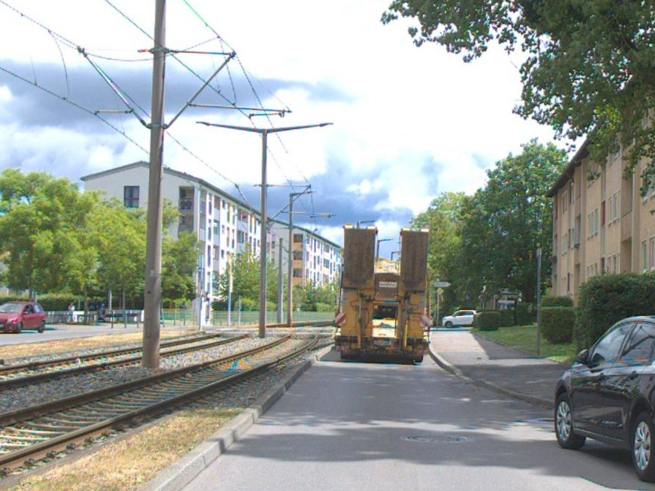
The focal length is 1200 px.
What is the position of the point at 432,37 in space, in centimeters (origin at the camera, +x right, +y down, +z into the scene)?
(189, -356, 2162)

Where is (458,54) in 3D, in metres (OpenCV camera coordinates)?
(2.73, -3.78, 24.95)

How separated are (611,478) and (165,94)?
19885mm

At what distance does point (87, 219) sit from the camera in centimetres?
6444

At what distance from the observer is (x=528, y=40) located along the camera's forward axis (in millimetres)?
20967

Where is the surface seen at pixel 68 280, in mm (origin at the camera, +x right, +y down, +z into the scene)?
(-13260, 1758, 62414)

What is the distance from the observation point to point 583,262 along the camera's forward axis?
68126 mm

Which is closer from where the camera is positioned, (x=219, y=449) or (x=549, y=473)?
(x=549, y=473)

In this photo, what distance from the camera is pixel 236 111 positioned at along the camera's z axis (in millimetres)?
28515

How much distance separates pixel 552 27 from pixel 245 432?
10.2m

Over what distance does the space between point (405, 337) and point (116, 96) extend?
944cm

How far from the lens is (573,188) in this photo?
250ft

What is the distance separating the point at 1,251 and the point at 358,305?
34715mm

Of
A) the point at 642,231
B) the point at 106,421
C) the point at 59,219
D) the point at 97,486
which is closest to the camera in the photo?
the point at 97,486

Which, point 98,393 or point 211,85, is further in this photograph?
point 211,85

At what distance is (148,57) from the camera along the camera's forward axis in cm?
2869

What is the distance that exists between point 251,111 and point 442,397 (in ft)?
33.9

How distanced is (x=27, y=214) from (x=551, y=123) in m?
40.9

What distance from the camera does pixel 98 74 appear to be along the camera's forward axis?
94.7 ft

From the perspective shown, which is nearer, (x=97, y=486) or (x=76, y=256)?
(x=97, y=486)

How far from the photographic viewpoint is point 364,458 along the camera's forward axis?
1195cm

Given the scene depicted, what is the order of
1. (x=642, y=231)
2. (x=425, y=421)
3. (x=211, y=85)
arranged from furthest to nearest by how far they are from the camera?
1. (x=642, y=231)
2. (x=211, y=85)
3. (x=425, y=421)

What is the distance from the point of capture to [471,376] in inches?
1036
